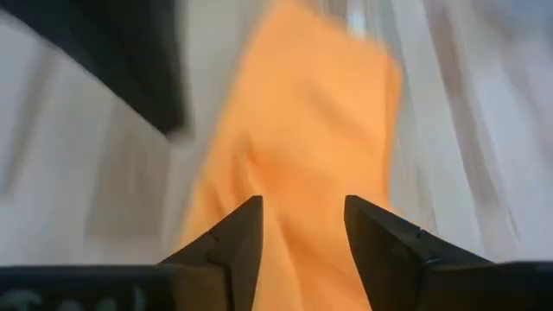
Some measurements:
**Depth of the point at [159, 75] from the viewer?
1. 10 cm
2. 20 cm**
1. 10 cm

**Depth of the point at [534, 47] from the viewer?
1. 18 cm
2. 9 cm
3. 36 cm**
3. 36 cm

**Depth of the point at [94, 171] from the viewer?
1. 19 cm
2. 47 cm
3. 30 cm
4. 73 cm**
1. 19 cm

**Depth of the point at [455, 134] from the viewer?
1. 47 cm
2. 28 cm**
2. 28 cm

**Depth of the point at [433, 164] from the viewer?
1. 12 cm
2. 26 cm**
2. 26 cm

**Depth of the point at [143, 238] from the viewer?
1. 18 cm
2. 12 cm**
1. 18 cm

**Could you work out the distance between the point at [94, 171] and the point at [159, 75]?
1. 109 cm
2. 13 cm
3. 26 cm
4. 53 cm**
2. 13 cm

